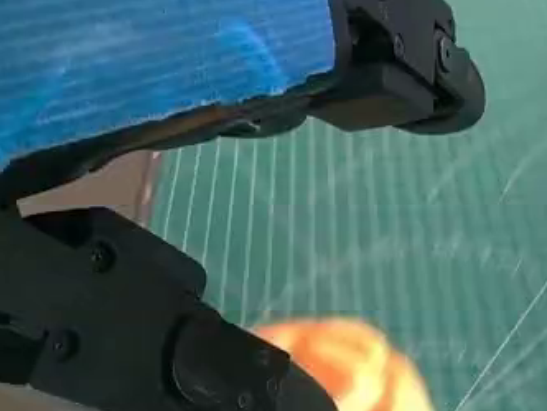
From the camera, how far is the point at (x=233, y=304)? (Unit: centimeters)
Answer:
27.3
What's the z-distance of the point at (x=374, y=215) from the camera? (Unit: centimeters)
Answer:
30.2
Which is closer: the point at (x=481, y=393), the point at (x=345, y=334)?
Answer:
point at (x=345, y=334)
